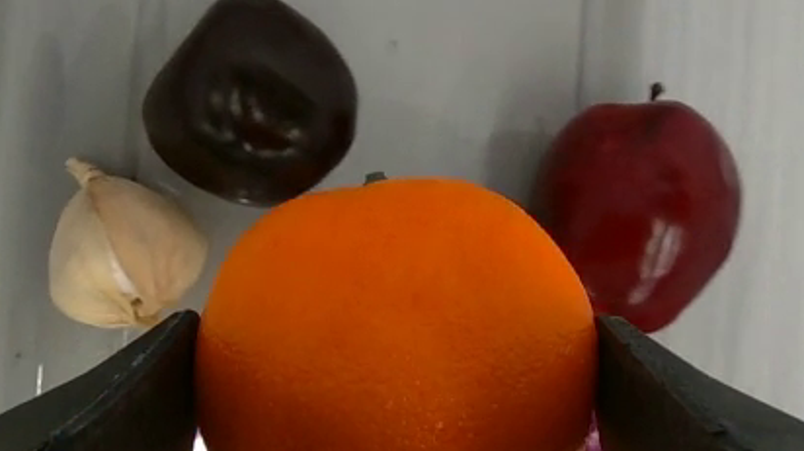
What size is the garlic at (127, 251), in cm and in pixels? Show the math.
Physical size ≈ 4.4 cm
Endpoints: (53, 236), (202, 267)
Size in pixels = √((202 - 53)² + (267 - 236)²) = 152 px
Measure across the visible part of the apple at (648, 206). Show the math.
Physical size ≈ 7.8 cm
Endpoints: (587, 110), (702, 292)
Size in pixels = √((702 - 587)² + (292 - 110)²) = 215 px
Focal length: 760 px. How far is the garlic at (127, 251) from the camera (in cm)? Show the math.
Distance = focal length × physical size / size in pixels = 760 × 4.4 / 152 = 22.0 cm
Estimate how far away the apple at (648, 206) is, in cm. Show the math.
Distance = focal length × physical size / size in pixels = 760 × 7.8 / 215 = 27.6 cm
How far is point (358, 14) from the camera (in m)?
0.295
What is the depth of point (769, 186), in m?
0.379
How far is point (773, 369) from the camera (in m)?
0.380
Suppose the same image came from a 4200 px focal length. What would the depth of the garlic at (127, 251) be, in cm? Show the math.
Distance = focal length × physical size / size in pixels = 4200 × 4.4 / 152 = 121.6 cm
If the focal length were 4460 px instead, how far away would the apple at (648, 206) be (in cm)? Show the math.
Distance = focal length × physical size / size in pixels = 4460 × 7.8 / 215 = 161.8 cm
